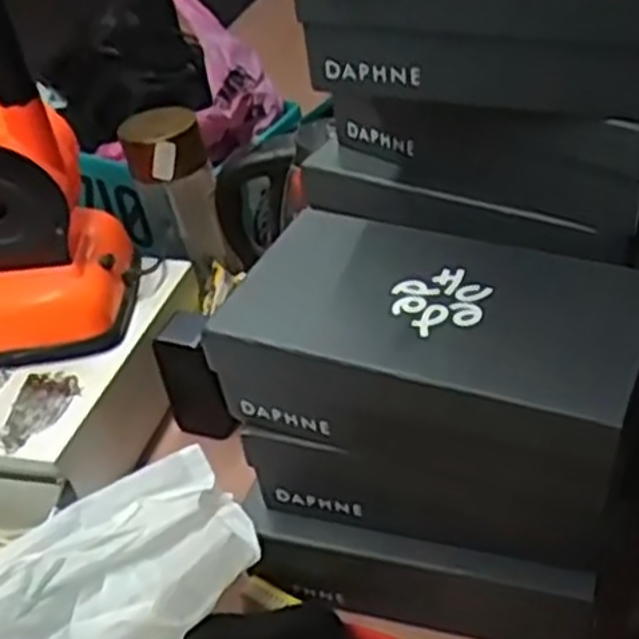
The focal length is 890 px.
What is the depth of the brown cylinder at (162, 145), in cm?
95.3
